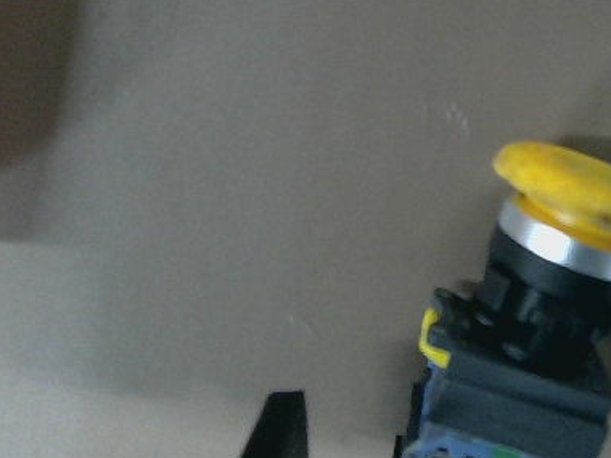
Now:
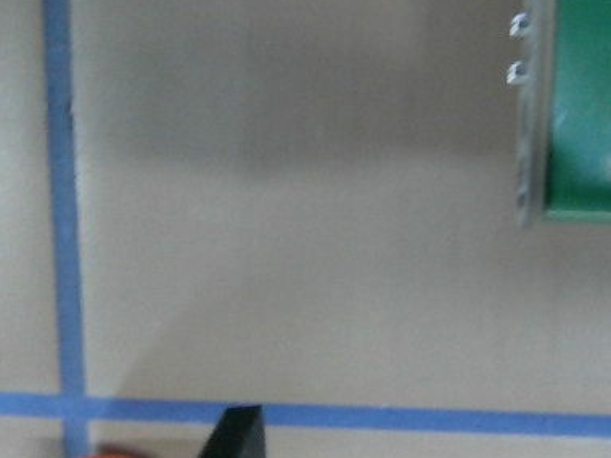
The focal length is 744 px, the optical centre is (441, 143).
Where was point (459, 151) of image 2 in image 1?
out of view
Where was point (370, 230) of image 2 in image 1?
out of view
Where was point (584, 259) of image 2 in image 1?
out of view
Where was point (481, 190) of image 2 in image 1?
out of view
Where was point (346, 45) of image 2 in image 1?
out of view
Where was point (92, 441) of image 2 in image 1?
out of view
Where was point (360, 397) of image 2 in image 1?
out of view
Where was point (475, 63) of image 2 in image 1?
out of view
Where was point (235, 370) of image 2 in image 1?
out of view
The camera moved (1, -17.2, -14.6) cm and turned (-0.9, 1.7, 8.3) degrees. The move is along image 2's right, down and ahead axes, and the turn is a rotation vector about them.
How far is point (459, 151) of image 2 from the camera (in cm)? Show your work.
In image 1: out of view, so can't triangulate
Depth ~ 28.1 cm
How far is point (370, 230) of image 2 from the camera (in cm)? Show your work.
In image 1: out of view, so can't triangulate
Depth ~ 28.5 cm
